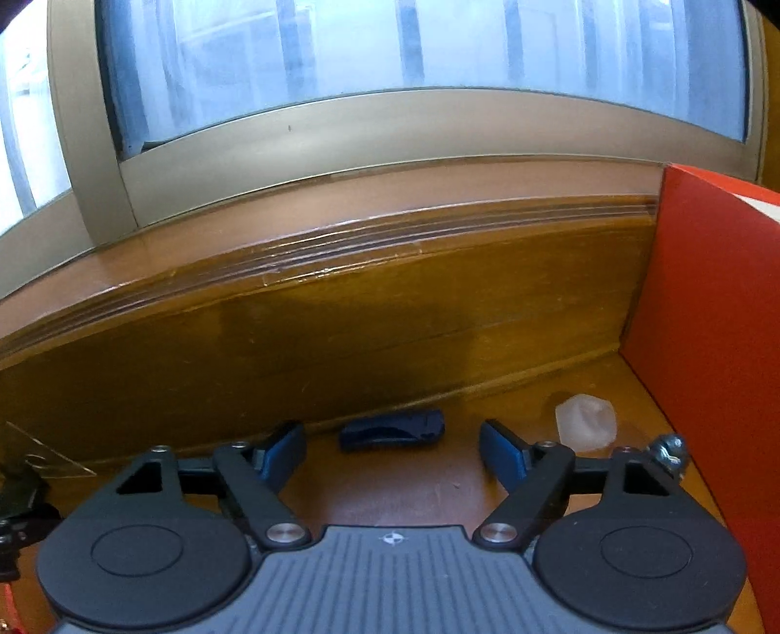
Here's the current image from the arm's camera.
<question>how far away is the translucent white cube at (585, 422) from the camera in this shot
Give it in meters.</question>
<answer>0.150 m</answer>
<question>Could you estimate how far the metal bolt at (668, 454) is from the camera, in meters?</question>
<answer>0.116 m</answer>
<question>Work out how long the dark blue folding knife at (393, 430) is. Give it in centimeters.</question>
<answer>4.9 cm</answer>
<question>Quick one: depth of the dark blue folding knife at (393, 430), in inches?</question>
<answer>6.4 in</answer>
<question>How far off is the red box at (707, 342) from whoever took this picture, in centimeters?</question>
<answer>12.3 cm</answer>
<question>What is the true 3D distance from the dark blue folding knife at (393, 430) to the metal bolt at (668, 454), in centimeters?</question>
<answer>12.6 cm</answer>
